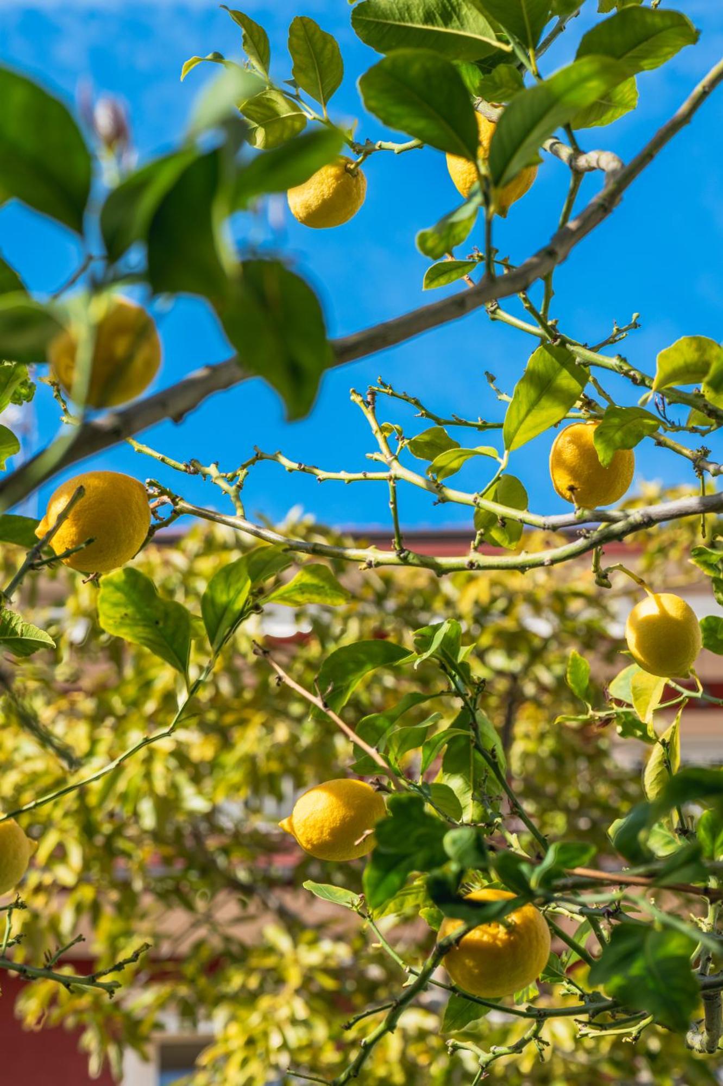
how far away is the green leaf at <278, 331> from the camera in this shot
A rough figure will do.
Approximately 67 centimetres
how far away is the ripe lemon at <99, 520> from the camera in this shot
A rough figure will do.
Approximately 113 centimetres
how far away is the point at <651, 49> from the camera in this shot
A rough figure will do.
Approximately 102 centimetres
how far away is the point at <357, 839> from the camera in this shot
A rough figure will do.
Approximately 113 centimetres
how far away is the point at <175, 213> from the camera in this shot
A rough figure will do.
Approximately 64 centimetres
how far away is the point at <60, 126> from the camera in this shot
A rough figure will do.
Approximately 66 centimetres
